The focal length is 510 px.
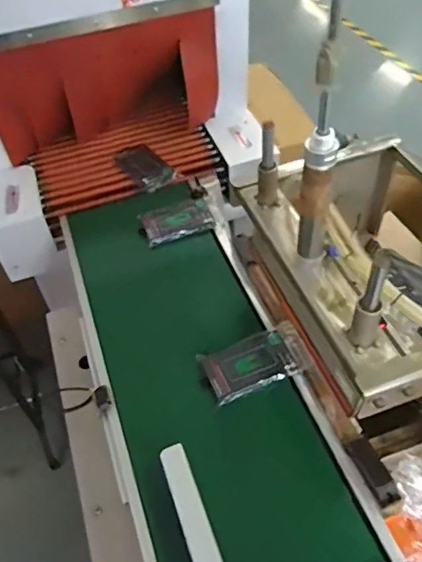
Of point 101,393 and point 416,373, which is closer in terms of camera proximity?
point 416,373

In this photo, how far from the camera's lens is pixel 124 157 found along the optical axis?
112.3cm

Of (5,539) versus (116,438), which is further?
(5,539)

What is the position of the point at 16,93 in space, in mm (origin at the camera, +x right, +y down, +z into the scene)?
(-388, -376, 1014)

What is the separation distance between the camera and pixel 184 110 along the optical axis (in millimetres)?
1156

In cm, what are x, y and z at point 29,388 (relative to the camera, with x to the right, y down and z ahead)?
(-54.7, 32.3, 151.4)

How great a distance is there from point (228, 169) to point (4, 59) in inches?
19.23

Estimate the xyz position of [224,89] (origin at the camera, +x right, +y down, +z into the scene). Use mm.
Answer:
(30, -436, 1165)

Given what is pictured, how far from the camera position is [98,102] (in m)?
1.100

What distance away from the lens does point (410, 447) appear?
2.455 feet

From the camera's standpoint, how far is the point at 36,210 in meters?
1.055

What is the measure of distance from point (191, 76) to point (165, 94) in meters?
0.067

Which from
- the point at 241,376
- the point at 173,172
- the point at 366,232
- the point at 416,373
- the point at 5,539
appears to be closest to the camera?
the point at 416,373

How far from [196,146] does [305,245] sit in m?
0.623

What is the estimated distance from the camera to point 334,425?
2.348 feet

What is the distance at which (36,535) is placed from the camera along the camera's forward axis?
151.9 centimetres

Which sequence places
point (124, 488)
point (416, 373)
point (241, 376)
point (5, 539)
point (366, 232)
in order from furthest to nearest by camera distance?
point (5, 539)
point (366, 232)
point (241, 376)
point (124, 488)
point (416, 373)

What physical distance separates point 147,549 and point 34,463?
1034mm

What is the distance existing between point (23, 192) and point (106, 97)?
27.3 cm

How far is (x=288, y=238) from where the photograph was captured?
2.376 feet

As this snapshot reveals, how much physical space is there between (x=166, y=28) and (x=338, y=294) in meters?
0.721

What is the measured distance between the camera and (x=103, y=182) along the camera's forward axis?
1.116 m

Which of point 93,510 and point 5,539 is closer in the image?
point 93,510
